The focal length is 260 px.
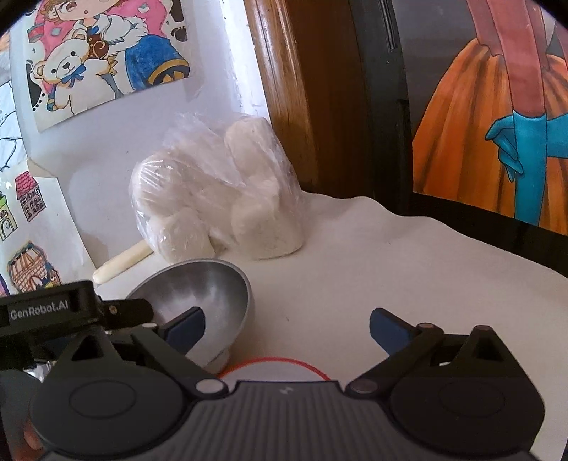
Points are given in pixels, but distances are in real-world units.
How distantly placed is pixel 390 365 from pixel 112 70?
420 millimetres

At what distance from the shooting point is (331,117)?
397mm

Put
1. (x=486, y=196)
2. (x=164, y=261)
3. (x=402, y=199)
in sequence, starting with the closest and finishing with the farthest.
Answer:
(x=164, y=261) → (x=486, y=196) → (x=402, y=199)

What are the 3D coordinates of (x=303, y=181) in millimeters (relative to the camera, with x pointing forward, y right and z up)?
(422, 26, 106)

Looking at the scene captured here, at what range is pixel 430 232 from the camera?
0.263 meters

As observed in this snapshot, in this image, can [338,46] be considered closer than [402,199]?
Yes

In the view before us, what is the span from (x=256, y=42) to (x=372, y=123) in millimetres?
301

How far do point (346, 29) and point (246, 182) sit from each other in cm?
40.2

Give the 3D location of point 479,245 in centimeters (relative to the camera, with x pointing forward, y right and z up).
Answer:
(23.0, 20.7, 0.0)

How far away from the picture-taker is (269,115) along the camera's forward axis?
1.266 feet

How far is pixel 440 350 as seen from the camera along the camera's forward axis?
0.072 metres

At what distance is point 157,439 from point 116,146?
369 millimetres

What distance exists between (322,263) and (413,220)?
0.126 meters

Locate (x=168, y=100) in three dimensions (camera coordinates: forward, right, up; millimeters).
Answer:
(319, -177, 217)

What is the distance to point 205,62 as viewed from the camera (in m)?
0.337

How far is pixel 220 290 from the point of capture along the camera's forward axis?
19.7 cm

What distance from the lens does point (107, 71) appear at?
0.764 feet

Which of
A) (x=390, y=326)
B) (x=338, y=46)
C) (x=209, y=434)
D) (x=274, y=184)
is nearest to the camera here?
(x=209, y=434)

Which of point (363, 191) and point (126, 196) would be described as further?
point (363, 191)

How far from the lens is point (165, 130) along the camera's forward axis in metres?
0.333

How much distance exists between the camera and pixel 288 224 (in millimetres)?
260

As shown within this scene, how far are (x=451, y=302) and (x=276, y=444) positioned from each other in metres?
0.205

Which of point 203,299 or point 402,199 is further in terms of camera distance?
point 402,199
